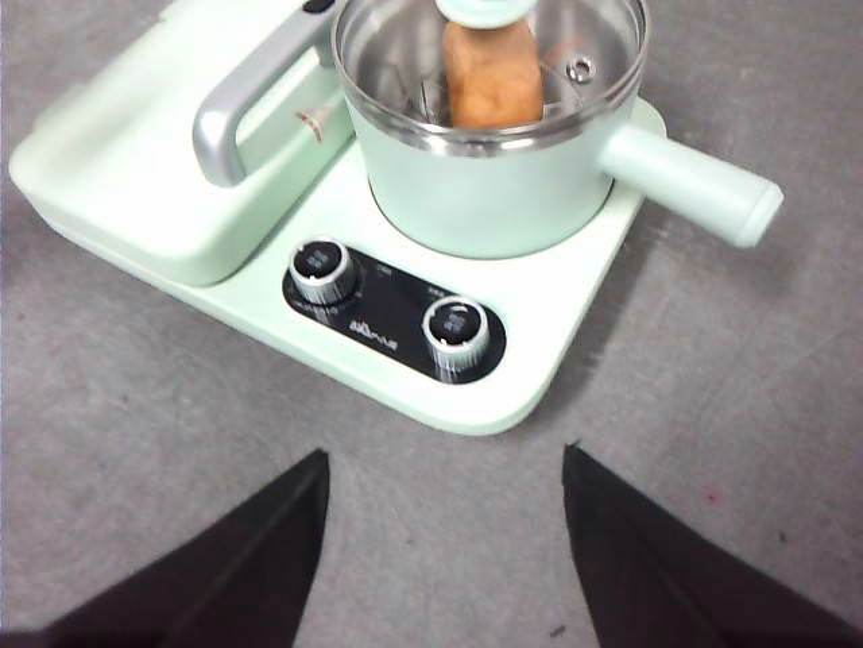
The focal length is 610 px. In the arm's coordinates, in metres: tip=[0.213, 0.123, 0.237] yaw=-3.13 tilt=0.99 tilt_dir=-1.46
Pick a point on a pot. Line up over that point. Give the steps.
Pot: at (504, 192)
Spot straight below the gripper: (500, 636)
Error right in the image ≈ 0.017 m
Error up in the image ≈ 0.177 m
Image right, in the arm's axes = (cos(yaw), sin(yaw)) = (cos(-3.13), sin(-3.13)) = (-1.000, -0.012)
Image up, in the arm's axes = (-sin(yaw), cos(yaw)) = (0.012, -1.000)
Move = error right × image right + error up × image up = 0.017 × (-1.000, -0.012) + 0.177 × (0.012, -1.000) = (-0.015, -0.177) m
New position = tip + move = (0.213, 0.123) + (-0.015, -0.177) = (0.198, -0.054) m
Distance to move = √((-0.015)² + (-0.177)²) = 0.178 m
Already lined up (within 0.02 m)? 0.178 ≥ 0.02, so no
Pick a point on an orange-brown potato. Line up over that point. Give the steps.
Orange-brown potato: at (492, 64)
Spot straight below the gripper: (500, 636)
Error right in the image ≈ 0.015 m
Error up in the image ≈ 0.234 m
Image right, in the arm's axes = (cos(yaw), sin(yaw)) = (cos(-3.13), sin(-3.13)) = (-1.000, -0.012)
Image up, in the arm's axes = (-sin(yaw), cos(yaw)) = (0.012, -1.000)
Move = error right × image right + error up × image up = 0.015 × (-1.000, -0.012) + 0.234 × (0.012, -1.000) = (-0.012, -0.234) m
New position = tip + move = (0.213, 0.123) + (-0.012, -0.234) = (0.201, -0.111) m
Distance to move = √((-0.012)² + (-0.234)²) = 0.234 m
Already lined up (within 0.02 m)? 0.234 ≥ 0.02, so no
